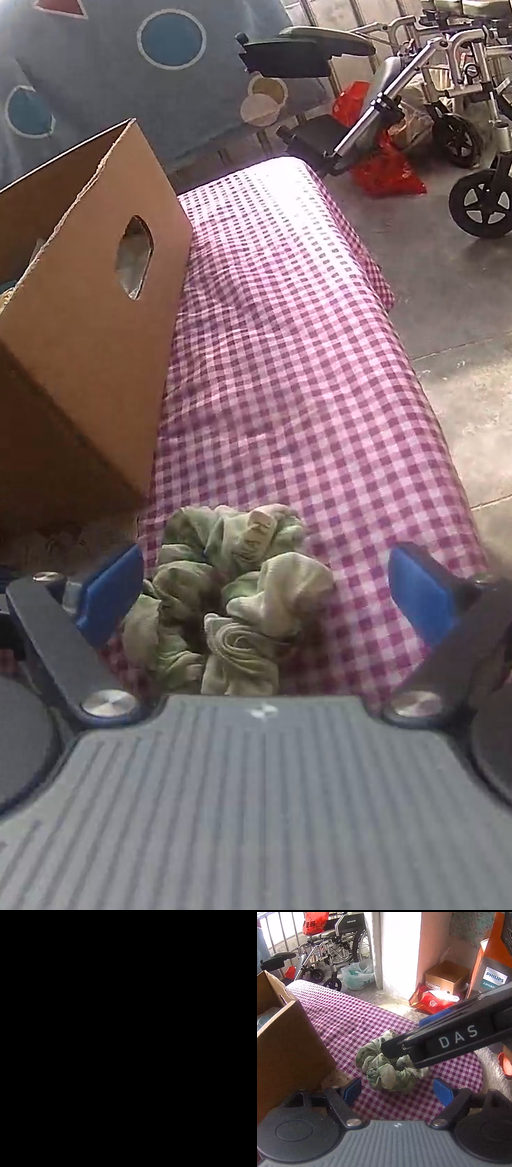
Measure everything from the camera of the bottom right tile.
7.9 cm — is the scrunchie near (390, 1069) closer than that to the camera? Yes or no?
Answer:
no
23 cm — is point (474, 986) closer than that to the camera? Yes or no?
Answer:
no
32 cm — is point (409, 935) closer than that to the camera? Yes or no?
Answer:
no
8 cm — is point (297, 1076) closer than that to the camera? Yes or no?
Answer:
no
